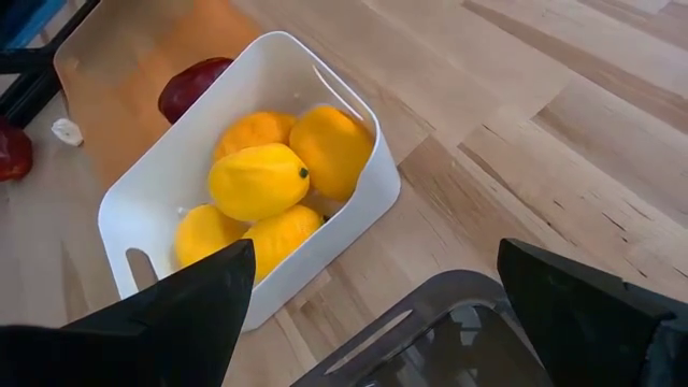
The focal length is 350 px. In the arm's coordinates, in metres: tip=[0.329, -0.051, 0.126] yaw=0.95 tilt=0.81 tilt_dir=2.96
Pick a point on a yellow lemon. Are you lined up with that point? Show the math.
Yellow lemon: pixel (259, 178)
Spot straight below the gripper: (424, 274)
Offset right in the image ≈ -0.095 m
Offset up in the image ≈ 0.060 m
Image right, in the arm's axes = (cos(yaw), sin(yaw)) = (cos(0.95), sin(0.95)) = (0.582, 0.813)
Image up, in the arm's axes = (-sin(yaw), cos(yaw)) = (-0.813, 0.582)
Move = offset right × image right + offset up × image up = -0.095 × (0.582, 0.813) + 0.060 × (-0.813, 0.582) = (-0.104, -0.042) m
Target = tip + move = (0.329, -0.051) + (-0.104, -0.042) = (0.225, -0.093) m
Length of the move = √((-0.104)² + (-0.042)²) = 0.112 m
Lined up (within 0.02 m)? 0.112 ≥ 0.02, so no
